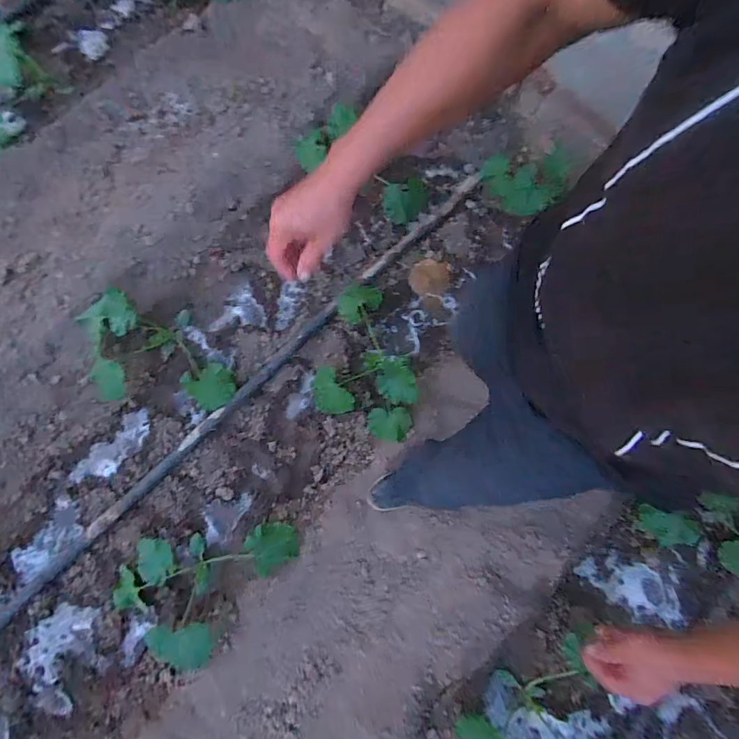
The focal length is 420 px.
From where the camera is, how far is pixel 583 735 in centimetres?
118.4

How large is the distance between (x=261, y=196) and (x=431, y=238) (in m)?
0.60

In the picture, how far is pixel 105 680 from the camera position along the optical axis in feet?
3.78

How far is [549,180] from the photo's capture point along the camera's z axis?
145.7 cm

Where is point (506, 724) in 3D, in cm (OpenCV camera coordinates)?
(38.1, 98.7, 115.8)

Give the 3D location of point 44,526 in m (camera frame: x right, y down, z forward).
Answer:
(-0.967, 0.467, 1.239)

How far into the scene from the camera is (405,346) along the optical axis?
1396 millimetres

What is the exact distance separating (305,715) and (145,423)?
0.94 metres

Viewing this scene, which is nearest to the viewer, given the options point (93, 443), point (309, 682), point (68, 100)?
point (309, 682)

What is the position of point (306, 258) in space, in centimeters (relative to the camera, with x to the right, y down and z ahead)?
(-7.5, -13.2, 49.4)

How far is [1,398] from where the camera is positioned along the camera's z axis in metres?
1.25

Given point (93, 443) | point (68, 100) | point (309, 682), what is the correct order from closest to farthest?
1. point (309, 682)
2. point (93, 443)
3. point (68, 100)

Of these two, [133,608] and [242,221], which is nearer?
[133,608]

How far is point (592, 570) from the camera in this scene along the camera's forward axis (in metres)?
1.28

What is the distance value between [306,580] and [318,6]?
206.5 cm

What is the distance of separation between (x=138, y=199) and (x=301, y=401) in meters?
0.88

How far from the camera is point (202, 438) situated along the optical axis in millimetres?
1297

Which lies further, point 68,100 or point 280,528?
point 68,100

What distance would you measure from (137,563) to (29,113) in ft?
5.42

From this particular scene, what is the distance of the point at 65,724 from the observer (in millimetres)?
1135

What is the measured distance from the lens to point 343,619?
1173mm

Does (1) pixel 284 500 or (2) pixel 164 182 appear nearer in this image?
(1) pixel 284 500

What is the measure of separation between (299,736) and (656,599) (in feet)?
3.61
